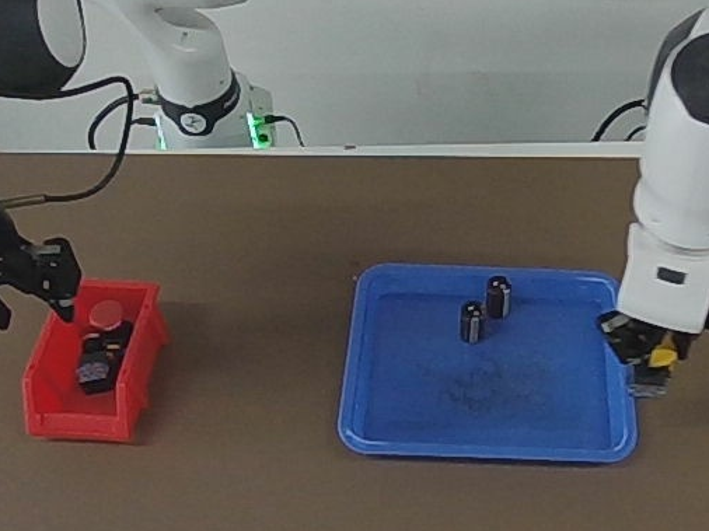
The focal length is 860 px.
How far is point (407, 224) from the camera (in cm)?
116.8
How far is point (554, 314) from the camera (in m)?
1.08
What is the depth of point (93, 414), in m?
0.96
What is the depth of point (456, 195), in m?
1.20
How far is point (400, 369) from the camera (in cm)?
103.1
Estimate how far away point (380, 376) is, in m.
1.02
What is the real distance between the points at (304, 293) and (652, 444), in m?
0.47
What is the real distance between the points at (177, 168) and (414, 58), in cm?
78.7
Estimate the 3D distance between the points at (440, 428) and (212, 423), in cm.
26.2
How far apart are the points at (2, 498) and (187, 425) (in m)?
0.20
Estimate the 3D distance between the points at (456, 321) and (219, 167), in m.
0.43
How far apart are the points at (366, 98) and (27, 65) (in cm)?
135.7
